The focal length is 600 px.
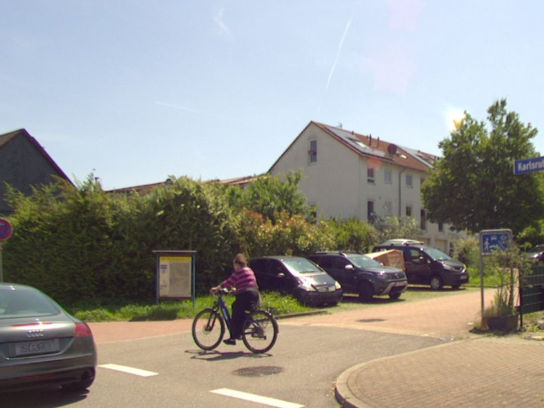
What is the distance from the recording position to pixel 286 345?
1102cm

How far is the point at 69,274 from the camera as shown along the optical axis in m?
18.4

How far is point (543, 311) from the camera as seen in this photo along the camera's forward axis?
1282 centimetres

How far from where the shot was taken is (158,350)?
11177 mm

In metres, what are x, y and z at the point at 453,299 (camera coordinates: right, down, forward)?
(6.17, 3.14, 19.61)

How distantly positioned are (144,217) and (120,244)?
1.07m

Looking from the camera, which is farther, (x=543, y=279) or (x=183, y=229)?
(x=183, y=229)

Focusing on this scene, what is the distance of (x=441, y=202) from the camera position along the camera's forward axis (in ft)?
143

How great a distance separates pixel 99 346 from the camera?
6.41 meters

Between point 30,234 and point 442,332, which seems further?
point 30,234

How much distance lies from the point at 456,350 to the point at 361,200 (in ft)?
129

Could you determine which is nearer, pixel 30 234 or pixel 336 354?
pixel 336 354

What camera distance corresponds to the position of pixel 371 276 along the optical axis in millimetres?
19623

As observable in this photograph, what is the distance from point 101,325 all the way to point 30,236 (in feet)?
44.0

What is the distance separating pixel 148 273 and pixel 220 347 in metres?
9.43

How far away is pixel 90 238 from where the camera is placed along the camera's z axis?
1859cm

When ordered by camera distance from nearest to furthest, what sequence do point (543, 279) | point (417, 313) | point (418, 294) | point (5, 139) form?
point (543, 279)
point (417, 313)
point (418, 294)
point (5, 139)

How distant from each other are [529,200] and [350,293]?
80.0 ft

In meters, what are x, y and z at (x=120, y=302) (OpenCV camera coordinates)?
(-4.50, 2.93, 18.63)

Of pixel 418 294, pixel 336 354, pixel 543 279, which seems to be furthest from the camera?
pixel 418 294

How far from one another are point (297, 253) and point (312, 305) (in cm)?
480

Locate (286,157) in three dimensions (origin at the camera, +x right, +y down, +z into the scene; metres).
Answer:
(1.45, -4.05, 55.00)

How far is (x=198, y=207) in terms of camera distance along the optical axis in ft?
64.2
